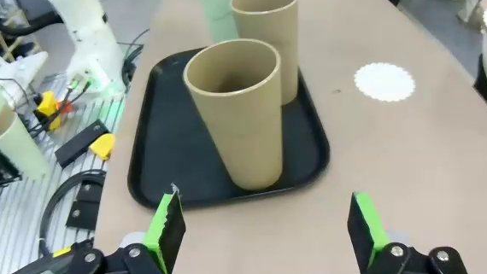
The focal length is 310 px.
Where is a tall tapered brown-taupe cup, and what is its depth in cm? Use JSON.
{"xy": [231, 78], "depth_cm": 31.9}
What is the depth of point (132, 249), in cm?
9.3
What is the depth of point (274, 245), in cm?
30.6
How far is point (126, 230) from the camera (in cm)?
33.5
